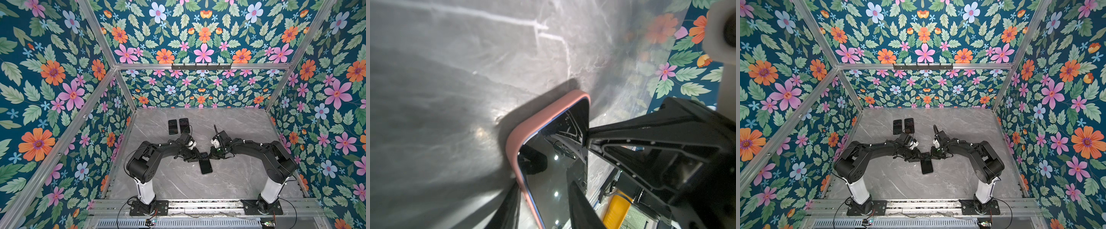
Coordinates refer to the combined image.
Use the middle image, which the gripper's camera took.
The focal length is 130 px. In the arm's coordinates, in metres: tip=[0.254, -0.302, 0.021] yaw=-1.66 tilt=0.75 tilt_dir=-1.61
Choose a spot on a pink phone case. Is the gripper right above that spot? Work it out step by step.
Pink phone case: at (528, 127)
Going straight down, the gripper lands at: (544, 189)
Error right in the picture: about -0.006 m
Error up in the picture: about 0.050 m
Picture right, in the arm's axes = (cos(yaw), sin(yaw)) = (cos(-1.66), sin(-1.66)) = (-0.089, -0.996)
Picture up, in the arm's axes = (-sin(yaw), cos(yaw)) = (0.996, -0.089)
Move = error right * picture right + error up * picture up = -0.006 * (-0.089, -0.996) + 0.050 * (0.996, -0.089) = (0.050, 0.002) m
Target = tip + move = (0.254, -0.302) + (0.050, 0.002) = (0.304, -0.300) m
Length of the move = sqrt(0.050^2 + 0.002^2) = 0.050 m
Lined up (within 0.02 m)? 0.050 >= 0.02, so no
